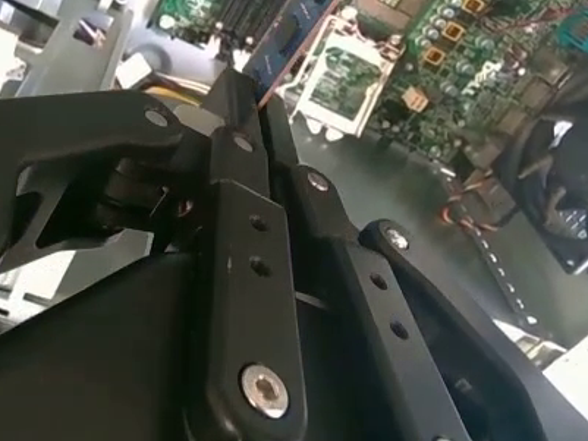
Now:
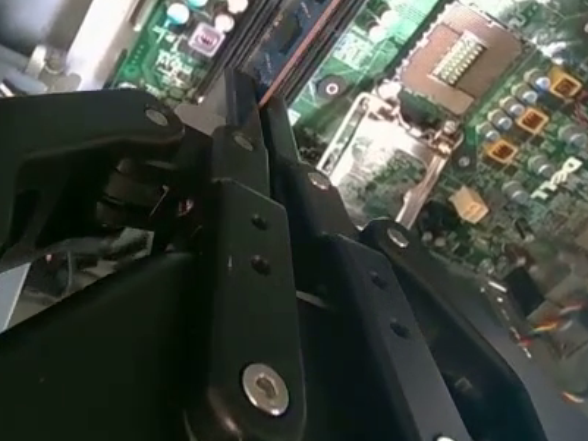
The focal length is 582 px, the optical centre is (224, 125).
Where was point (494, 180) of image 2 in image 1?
[433, 81]
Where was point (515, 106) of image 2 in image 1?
[439, 21]
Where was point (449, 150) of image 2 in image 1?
[396, 56]
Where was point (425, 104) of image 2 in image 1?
[376, 23]
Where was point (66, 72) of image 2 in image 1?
[125, 8]
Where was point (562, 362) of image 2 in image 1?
[486, 209]
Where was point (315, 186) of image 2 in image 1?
on the gripper
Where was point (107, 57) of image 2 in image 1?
out of view
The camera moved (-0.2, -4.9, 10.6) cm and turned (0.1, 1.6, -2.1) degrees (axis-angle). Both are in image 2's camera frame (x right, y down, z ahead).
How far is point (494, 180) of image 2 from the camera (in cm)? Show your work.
In image 1: (433, 81)
Lens distortion: small
Corrected for the turn = (433, 81) rotated by (-0.1, -1.6, 2.1) degrees = (416, 90)
Parallax in y = 90 - 180 = -90 px
Pixels from centre = 90 - 125 = -35 px
Depth = (focal length * move down - pixels from centre * move ahead) / parallax = (582 * (-4.9) - (-35) * 10.6) / (-90) = (-2851.8 - (-371)) / (-90) = -2480.8 / (-90) = 27.6 cm
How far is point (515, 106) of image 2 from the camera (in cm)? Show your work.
In image 1: (439, 21)
Lens distortion: small
Corrected for the turn = (439, 21) rotated by (-0.1, -1.6, 2.1) degrees = (424, 31)
Parallax in x = 424 - 515 = -91 px
Pixels from centre = 424 - 224 = 200 px
Depth = (focal length * move right - pixels from centre * move ahead) / parallax = (582 * (-0.2) - 200 * 10.6) / (-91) = (-116.4 - 2120) / (-91) = -2236.4 / (-91) = 24.6 cm
